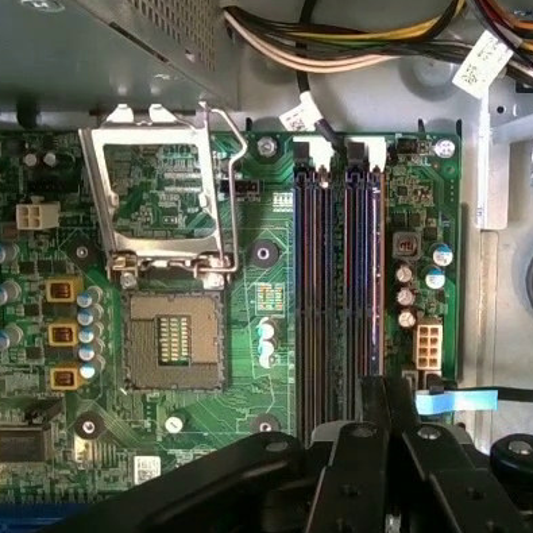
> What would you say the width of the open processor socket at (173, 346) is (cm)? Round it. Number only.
4
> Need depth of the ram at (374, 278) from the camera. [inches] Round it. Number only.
8
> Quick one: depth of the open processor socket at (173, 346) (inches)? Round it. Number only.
9
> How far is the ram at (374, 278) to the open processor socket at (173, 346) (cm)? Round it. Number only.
9
